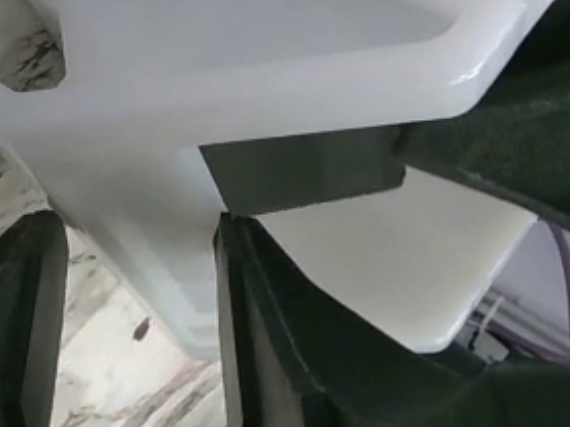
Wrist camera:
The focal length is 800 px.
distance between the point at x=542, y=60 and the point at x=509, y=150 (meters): 0.020
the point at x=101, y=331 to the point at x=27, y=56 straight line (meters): 0.106
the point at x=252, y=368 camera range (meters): 0.104
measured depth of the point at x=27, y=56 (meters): 0.145
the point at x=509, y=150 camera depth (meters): 0.150
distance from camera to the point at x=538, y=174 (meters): 0.155
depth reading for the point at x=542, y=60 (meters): 0.155
